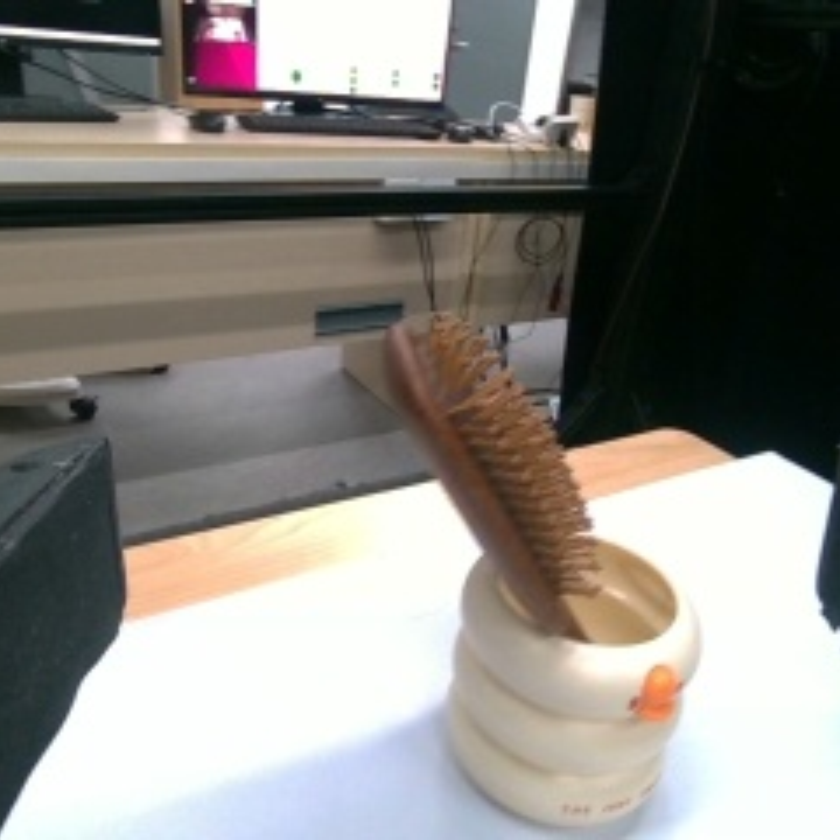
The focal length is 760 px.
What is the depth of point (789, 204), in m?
1.44
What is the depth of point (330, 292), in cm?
159.1
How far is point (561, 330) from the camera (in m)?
2.25
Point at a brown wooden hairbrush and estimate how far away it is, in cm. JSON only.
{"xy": [488, 446], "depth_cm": 25.1}
